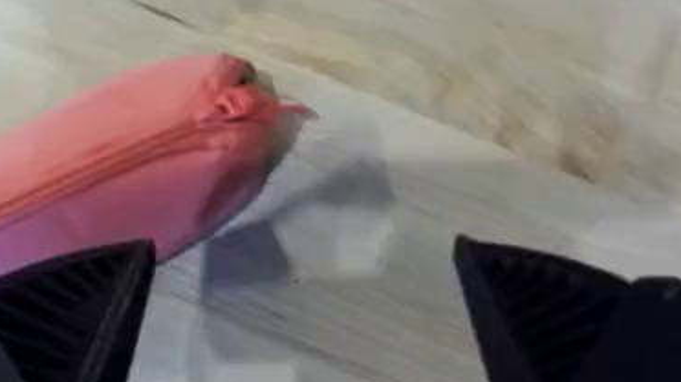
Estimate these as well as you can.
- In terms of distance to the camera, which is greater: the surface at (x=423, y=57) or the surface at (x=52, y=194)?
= surface at (x=423, y=57)
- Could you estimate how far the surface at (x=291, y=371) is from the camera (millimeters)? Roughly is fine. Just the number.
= 343
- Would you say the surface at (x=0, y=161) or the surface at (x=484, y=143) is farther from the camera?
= surface at (x=484, y=143)
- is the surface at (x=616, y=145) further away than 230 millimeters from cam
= Yes.
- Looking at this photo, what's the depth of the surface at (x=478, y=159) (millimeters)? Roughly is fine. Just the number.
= 345
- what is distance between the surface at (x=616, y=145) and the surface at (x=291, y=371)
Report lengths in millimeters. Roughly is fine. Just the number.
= 200
